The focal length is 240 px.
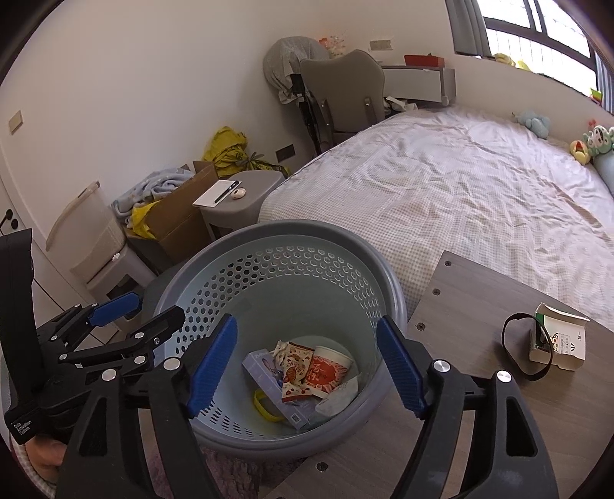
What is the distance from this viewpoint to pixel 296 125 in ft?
4.95

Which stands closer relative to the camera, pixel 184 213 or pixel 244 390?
pixel 244 390

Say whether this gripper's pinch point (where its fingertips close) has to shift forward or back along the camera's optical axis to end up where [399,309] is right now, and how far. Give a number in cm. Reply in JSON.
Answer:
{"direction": "forward", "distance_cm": 5.3}

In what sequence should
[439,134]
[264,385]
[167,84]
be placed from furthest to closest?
[167,84], [439,134], [264,385]

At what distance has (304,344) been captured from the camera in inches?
17.38

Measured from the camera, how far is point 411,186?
0.51 meters

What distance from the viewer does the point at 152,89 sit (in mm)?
771

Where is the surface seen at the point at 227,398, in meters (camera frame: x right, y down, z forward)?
(-0.114, 0.201, 0.280)

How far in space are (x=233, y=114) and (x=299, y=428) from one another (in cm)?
147.5

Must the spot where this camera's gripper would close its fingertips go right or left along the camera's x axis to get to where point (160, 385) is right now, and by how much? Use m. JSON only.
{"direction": "left", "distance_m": 0.051}

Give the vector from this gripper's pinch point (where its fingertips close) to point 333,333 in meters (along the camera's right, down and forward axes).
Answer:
(0.045, 0.100, 0.279)

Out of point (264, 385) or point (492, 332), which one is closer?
point (492, 332)

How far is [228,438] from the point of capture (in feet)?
0.42

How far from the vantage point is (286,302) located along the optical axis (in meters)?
0.38

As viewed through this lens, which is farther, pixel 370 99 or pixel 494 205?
pixel 370 99

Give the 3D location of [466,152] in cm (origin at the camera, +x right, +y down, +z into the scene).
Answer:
(52.9, -34.7, 59.5)

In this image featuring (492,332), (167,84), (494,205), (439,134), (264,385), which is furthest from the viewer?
(167,84)

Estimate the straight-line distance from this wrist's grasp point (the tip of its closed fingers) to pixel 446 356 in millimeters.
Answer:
131

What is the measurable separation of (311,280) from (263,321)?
0.12 meters

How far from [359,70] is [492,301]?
1.14 metres

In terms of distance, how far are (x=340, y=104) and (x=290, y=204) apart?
90.2cm

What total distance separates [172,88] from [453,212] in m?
1.35

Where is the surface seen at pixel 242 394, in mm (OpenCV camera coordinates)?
(-107, 226, 330)

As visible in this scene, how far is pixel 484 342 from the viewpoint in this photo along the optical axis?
0.16 meters

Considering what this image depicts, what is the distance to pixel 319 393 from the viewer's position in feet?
1.05

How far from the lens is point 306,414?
0.984 feet

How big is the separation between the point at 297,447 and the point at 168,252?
100.7 centimetres
